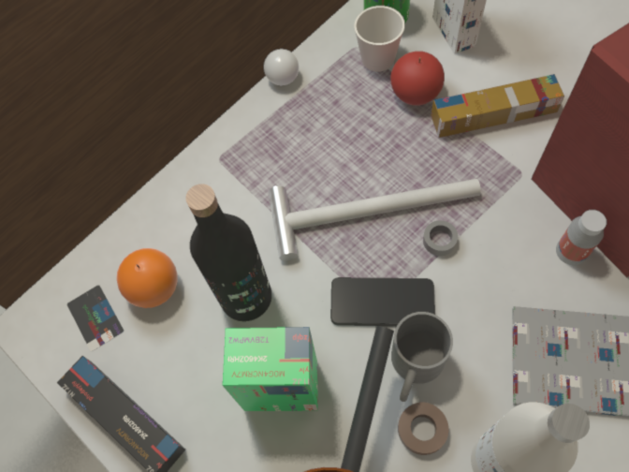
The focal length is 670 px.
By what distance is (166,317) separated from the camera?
3.107 feet

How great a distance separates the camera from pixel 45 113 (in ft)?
3.693

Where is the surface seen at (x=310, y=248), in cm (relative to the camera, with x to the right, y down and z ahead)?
(-0.6, 1.8, 97.8)

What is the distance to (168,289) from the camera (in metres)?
0.913

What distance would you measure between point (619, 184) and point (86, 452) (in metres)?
1.482

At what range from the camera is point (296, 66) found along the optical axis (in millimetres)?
1069

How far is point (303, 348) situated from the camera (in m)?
0.754

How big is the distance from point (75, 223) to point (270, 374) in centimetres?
79.3

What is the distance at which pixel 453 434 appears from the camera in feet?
2.818

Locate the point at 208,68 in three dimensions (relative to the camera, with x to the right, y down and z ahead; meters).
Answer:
(-0.222, -0.349, 1.396)

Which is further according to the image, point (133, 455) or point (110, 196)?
point (110, 196)

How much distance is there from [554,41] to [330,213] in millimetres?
481

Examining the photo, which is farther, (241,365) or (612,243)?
(612,243)

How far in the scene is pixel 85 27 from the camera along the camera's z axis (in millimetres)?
1078

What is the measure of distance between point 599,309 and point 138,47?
0.873m

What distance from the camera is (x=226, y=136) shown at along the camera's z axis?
3.506 feet
